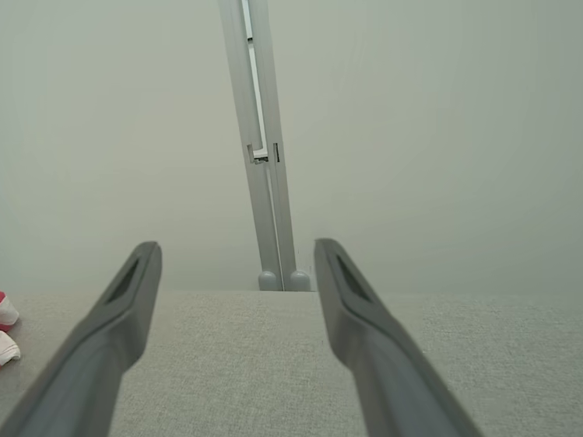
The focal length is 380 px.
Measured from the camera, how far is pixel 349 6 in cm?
60.6

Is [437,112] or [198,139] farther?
[198,139]

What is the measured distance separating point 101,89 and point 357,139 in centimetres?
50.2

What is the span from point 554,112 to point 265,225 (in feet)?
1.573

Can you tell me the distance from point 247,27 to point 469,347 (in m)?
0.560

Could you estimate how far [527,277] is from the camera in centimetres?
70.2

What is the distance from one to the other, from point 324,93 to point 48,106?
57.7cm

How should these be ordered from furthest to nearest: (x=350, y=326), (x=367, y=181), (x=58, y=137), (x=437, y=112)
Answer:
1. (x=58, y=137)
2. (x=367, y=181)
3. (x=437, y=112)
4. (x=350, y=326)

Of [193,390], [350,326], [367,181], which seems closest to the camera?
[350,326]

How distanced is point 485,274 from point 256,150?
447 mm

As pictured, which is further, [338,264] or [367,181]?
[367,181]

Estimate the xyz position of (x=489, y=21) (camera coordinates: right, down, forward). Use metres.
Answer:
(0.274, -0.277, 0.586)

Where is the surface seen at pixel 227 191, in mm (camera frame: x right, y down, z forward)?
(-124, -52, 745)

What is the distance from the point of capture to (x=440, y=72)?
61.8 centimetres

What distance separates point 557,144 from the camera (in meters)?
0.625

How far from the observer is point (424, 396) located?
0.226 ft

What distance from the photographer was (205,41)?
2.151 ft

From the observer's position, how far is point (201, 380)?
327 millimetres

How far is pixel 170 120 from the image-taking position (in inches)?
28.15

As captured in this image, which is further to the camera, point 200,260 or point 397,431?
point 200,260

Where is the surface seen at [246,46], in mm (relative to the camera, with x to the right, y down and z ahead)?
(-76, -293, 650)

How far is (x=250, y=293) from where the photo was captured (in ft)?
1.609

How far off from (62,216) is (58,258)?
0.406ft
